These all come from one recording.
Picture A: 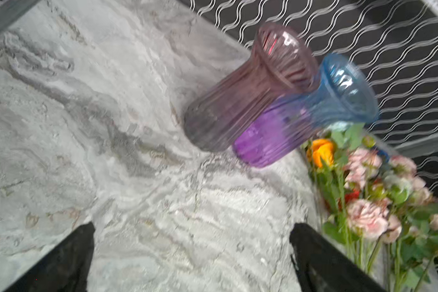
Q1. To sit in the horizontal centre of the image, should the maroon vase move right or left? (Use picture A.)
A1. Left.

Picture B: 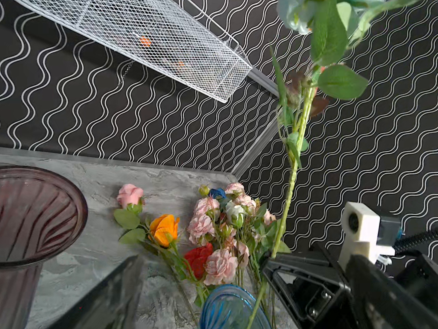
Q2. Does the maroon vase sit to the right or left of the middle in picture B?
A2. Left.

